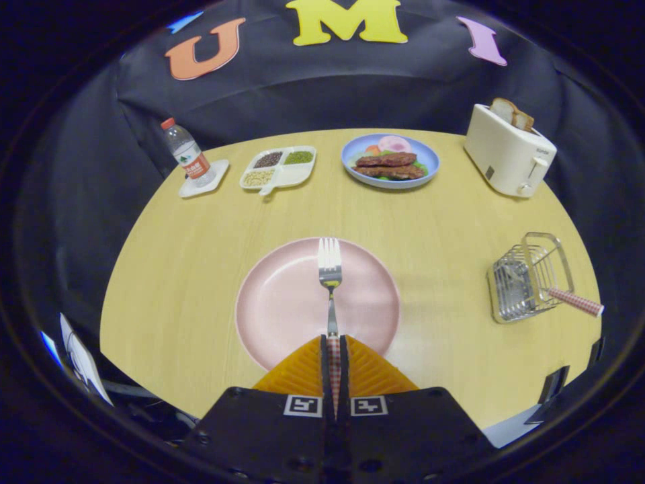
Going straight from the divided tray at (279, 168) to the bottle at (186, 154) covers 0.220 metres.
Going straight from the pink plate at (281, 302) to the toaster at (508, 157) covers 0.472 metres.
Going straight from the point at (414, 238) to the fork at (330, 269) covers 0.170 metres.
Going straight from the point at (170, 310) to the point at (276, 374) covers 0.307 metres.
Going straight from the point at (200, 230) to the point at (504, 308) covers 0.515 metres.
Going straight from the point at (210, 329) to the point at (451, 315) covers 0.328 metres.
